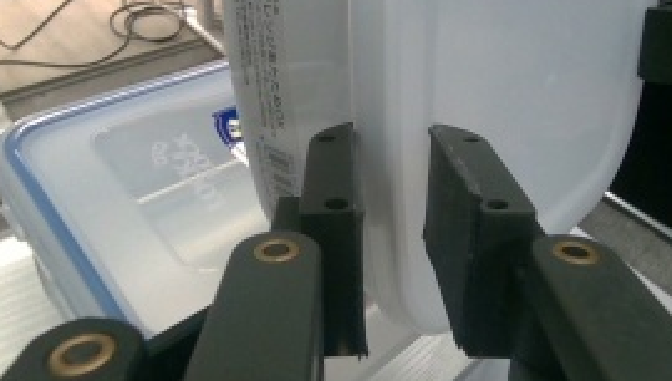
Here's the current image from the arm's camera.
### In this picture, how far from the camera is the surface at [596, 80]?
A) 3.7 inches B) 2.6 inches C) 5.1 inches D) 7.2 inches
D

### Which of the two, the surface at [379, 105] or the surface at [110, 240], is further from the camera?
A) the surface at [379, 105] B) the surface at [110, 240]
B

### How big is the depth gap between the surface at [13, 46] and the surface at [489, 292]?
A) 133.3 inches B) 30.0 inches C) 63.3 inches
C

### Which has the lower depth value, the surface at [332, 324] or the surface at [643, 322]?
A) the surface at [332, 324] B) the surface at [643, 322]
B

